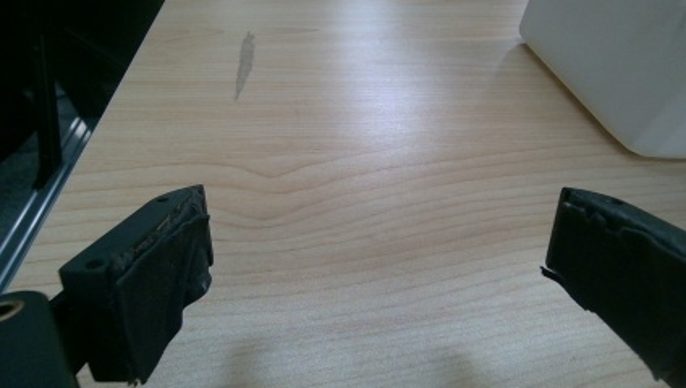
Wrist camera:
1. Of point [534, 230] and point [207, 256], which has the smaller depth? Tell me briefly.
That's point [207, 256].
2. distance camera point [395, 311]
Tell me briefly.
Looks like 124 millimetres.
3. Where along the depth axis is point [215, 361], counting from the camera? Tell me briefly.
110 millimetres, roughly.
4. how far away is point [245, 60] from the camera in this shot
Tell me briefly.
I'd say 242 millimetres.
